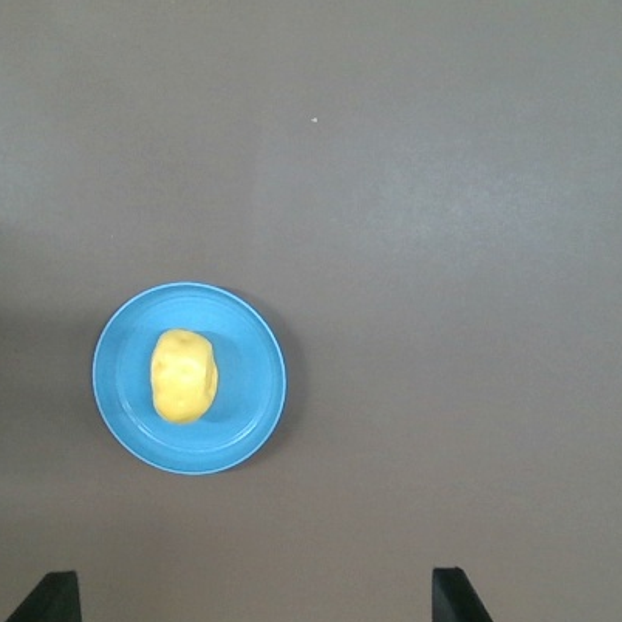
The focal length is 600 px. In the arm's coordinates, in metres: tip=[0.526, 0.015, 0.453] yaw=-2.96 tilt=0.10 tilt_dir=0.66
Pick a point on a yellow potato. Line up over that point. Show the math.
Yellow potato: pixel (184, 367)
Spot straight below the gripper: (320, 348)
Error right in the picture ≈ -0.124 m
Error up in the picture ≈ -0.010 m
Picture right, in the arm's axes = (cos(yaw), sin(yaw)) = (cos(-2.96), sin(-2.96)) = (-0.984, -0.181)
Picture up, in the arm's axes = (-sin(yaw), cos(yaw)) = (0.181, -0.984)
Move = error right * picture right + error up * picture up = -0.124 * (-0.984, -0.181) + (-0.010) * (0.181, -0.984) = (0.120, 0.032) m
New position = tip + move = (0.526, 0.015) + (0.120, 0.032) = (0.646, 0.047) m
Distance to move = sqrt(0.120^2 + 0.032^2) = 0.124 m
Lined up before the move (within 0.02 m)? 0.124 >= 0.02, so no
